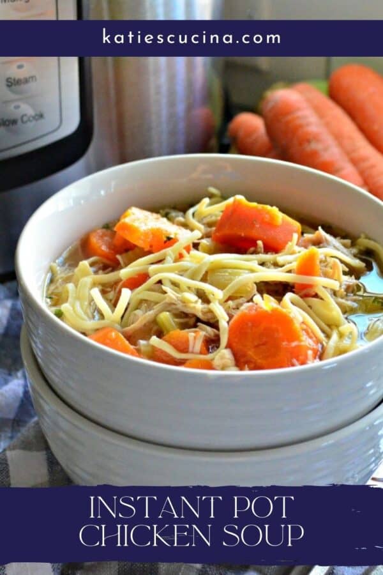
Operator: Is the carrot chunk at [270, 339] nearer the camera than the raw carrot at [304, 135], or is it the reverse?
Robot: The carrot chunk
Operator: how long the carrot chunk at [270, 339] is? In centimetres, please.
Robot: 3.5 cm
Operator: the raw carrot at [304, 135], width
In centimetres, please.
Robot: 2.9 cm
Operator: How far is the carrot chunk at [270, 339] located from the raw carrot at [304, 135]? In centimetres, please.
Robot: 23.2 cm
